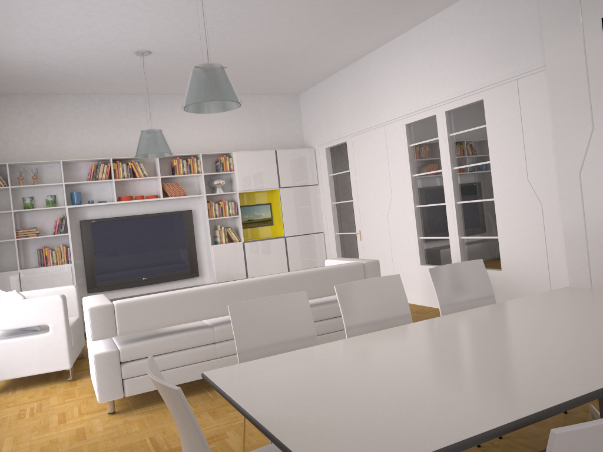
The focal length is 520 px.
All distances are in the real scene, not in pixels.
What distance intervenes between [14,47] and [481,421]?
19.8 ft

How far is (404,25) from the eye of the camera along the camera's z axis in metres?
6.33

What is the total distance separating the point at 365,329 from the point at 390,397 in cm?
134

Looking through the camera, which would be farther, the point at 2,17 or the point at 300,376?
the point at 2,17

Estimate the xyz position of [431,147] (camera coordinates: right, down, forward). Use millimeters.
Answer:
(1600, -834, 6432)

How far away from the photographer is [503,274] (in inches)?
218

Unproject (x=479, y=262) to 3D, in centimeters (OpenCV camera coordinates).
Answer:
(123, 32, 359)

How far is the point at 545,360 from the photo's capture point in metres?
1.98

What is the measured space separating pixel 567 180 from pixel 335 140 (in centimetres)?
429

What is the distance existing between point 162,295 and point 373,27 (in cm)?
410

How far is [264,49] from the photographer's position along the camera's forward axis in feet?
21.8

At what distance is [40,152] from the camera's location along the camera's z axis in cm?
758

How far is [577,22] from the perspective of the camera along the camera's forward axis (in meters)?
4.34

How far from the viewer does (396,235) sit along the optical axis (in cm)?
720

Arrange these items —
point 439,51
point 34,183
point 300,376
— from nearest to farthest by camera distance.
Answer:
point 300,376
point 439,51
point 34,183

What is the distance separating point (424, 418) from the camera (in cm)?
158

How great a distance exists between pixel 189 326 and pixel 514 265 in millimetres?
3325

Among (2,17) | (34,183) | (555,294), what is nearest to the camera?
(555,294)

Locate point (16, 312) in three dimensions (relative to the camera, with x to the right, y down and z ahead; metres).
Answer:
(-2.67, 0.92, 4.89)

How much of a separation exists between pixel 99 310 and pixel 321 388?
8.34 feet

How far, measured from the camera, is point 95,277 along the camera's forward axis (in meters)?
7.66

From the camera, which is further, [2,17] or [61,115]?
[61,115]

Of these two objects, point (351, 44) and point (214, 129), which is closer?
point (351, 44)
